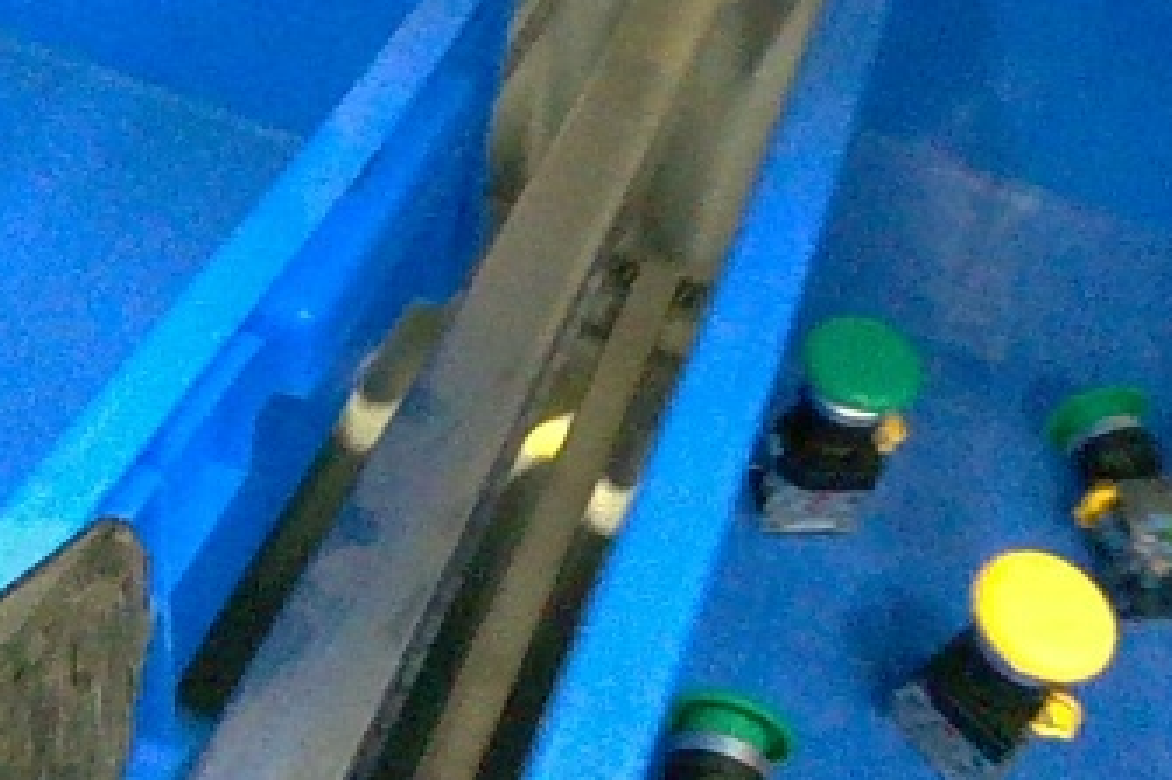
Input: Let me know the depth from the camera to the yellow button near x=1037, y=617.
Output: About 0.39m
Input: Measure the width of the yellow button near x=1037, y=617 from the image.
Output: About 0.04m
